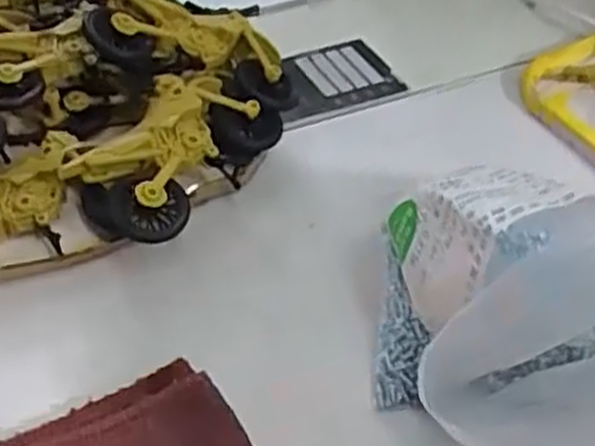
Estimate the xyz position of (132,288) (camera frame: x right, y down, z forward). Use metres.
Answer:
(-0.077, 0.030, 0.357)

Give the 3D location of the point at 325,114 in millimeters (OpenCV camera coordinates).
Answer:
(16, -64, 462)

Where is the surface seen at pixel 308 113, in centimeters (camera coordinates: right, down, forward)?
(0.6, -6.4, 45.7)

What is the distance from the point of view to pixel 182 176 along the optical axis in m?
0.376

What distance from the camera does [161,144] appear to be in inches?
14.49

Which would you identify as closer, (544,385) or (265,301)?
(544,385)

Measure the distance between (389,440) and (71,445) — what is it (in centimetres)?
12.8

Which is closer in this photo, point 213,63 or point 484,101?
point 213,63

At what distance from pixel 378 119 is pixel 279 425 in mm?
213

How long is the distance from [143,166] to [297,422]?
5.34 inches

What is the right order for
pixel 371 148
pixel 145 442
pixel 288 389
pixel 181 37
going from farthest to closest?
pixel 371 148
pixel 181 37
pixel 288 389
pixel 145 442

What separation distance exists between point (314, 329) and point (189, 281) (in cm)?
6.2

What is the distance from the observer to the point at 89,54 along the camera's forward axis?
1.312ft

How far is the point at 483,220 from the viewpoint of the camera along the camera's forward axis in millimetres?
274

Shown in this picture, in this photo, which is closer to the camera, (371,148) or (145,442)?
(145,442)

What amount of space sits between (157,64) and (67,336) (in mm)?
150

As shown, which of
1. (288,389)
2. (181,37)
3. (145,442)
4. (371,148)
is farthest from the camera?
(371,148)

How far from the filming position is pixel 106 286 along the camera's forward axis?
35.7 centimetres

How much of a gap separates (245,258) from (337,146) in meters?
0.107

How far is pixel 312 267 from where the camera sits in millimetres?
376

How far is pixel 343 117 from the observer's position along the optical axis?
1.529ft

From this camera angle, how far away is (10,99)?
0.380 m

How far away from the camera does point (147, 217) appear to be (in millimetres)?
349
